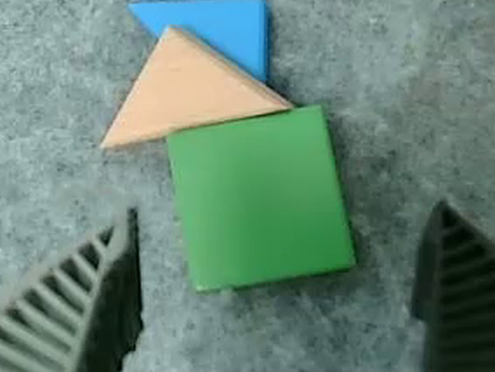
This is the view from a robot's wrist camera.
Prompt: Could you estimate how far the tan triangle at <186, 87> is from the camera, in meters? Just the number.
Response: 0.16

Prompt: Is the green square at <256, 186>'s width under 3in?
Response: Yes

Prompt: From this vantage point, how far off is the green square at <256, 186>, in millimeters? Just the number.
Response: 152

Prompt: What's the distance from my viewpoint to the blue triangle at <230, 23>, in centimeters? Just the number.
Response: 17

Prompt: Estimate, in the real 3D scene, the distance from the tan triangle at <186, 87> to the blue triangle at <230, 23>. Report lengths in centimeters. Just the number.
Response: 2

